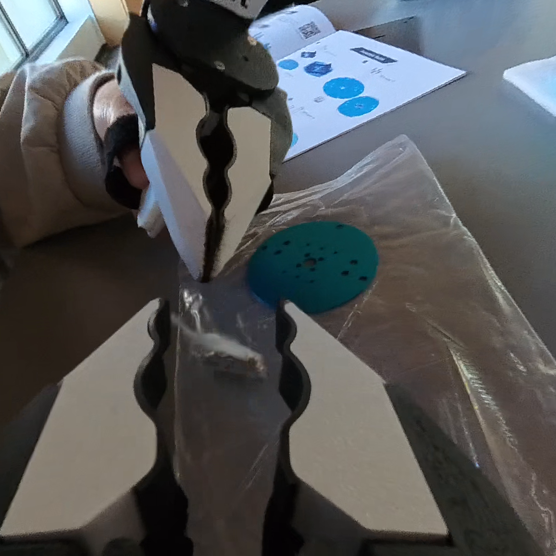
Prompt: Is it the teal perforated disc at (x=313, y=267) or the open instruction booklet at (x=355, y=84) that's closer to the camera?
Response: the teal perforated disc

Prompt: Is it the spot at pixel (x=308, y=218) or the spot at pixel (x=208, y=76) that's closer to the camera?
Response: the spot at pixel (x=208, y=76)

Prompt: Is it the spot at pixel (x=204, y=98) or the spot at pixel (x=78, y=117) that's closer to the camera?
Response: the spot at pixel (x=204, y=98)

